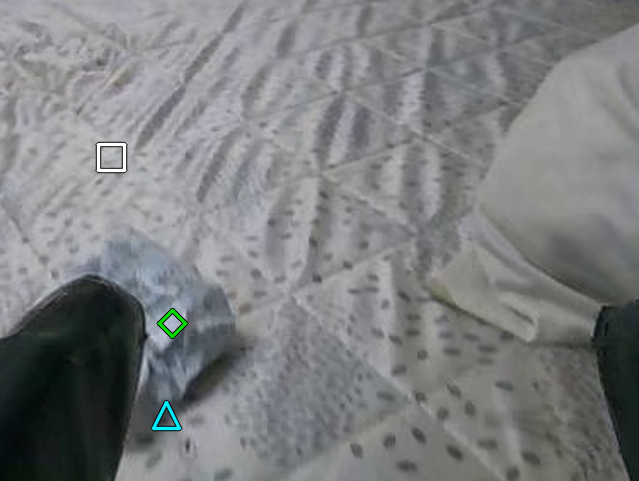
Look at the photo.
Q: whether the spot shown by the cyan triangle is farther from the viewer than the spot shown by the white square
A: no
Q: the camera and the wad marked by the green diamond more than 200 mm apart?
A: yes
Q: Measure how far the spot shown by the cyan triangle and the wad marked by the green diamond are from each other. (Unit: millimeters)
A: 43
